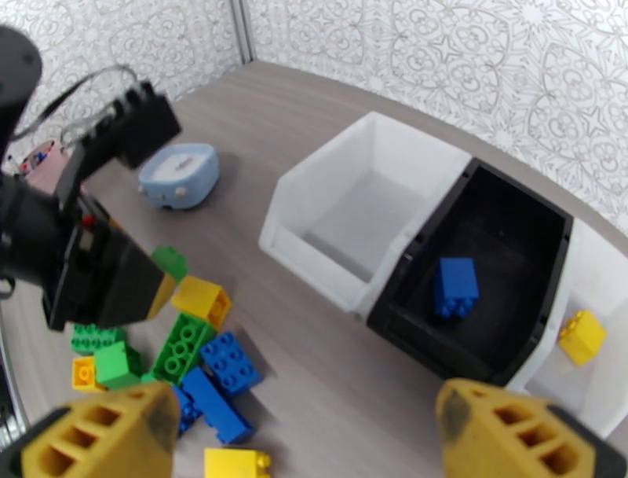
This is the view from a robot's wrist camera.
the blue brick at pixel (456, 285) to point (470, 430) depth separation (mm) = 181
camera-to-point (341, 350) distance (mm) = 263
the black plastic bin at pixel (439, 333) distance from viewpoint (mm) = 216
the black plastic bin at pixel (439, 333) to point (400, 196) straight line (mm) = 182
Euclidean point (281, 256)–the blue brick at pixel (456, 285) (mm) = 151
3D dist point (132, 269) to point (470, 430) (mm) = 181
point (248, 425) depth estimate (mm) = 215
